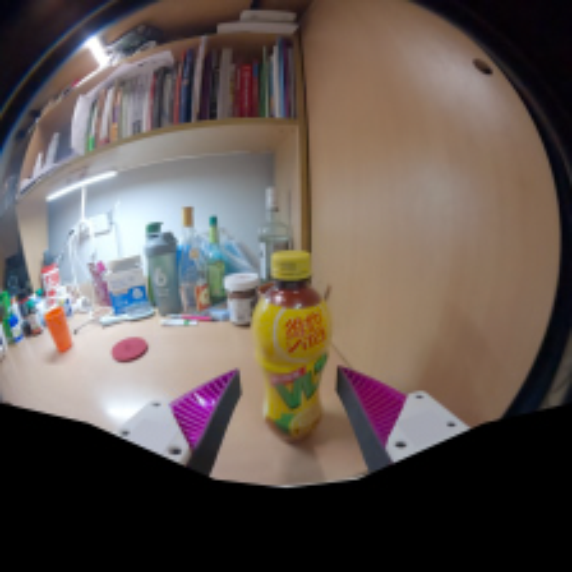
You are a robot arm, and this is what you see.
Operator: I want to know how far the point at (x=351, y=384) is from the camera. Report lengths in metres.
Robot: Roughly 0.119 m from the viewpoint.
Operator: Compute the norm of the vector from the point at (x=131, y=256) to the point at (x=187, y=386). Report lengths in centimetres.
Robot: 44.4 cm
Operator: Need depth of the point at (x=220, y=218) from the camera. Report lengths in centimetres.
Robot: 77.3 cm.
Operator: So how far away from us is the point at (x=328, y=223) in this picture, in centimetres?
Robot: Roughly 39.8 cm from the viewpoint.
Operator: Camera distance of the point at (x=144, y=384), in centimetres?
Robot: That's 27.9 cm.
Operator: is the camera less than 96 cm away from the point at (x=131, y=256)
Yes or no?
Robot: yes
